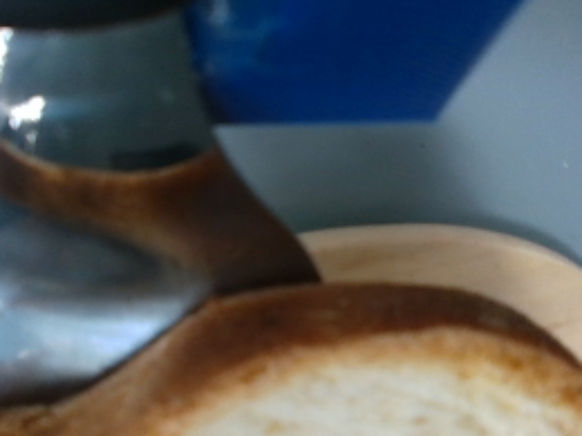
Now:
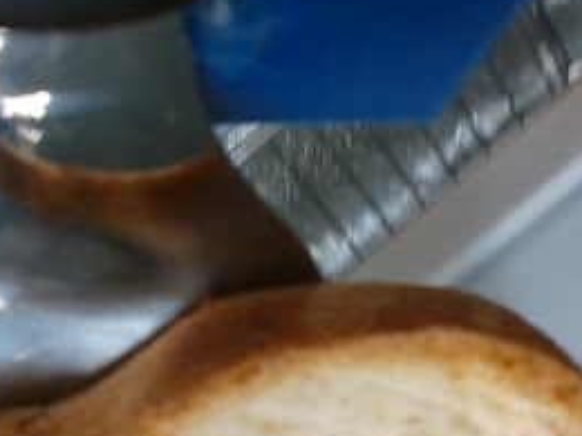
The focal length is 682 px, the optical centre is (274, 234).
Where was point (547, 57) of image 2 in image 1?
out of view
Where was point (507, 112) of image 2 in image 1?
out of view
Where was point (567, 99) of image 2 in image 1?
out of view
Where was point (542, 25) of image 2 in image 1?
out of view
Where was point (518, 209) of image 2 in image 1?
out of view
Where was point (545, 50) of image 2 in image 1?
out of view
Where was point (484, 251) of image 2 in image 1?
out of view
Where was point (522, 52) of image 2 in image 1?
out of view
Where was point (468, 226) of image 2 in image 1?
out of view
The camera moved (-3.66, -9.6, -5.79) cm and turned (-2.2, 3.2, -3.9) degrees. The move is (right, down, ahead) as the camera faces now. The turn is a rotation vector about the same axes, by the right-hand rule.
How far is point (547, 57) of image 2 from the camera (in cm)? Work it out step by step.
In image 1: out of view, so can't triangulate
Depth by eye ≈ 34.4 cm
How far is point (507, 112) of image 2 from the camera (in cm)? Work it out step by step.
In image 1: out of view, so can't triangulate
Depth by eye ≈ 35.6 cm
